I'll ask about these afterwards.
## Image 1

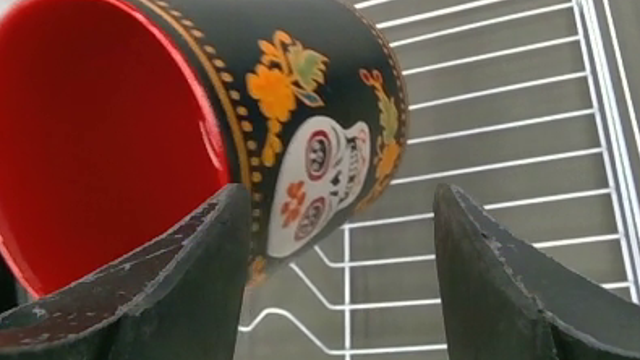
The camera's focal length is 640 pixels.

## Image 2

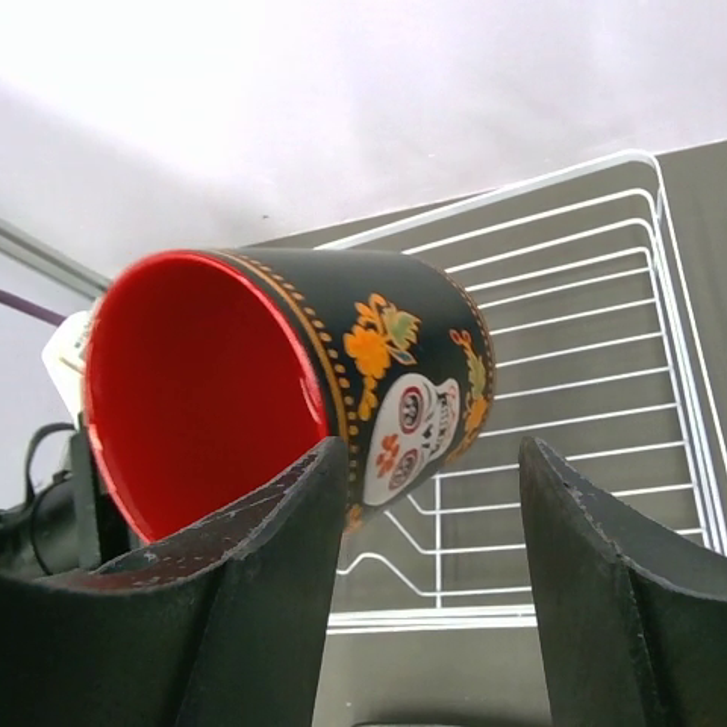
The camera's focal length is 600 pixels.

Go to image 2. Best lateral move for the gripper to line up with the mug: left.
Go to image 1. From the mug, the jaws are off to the right as seen in the photo.
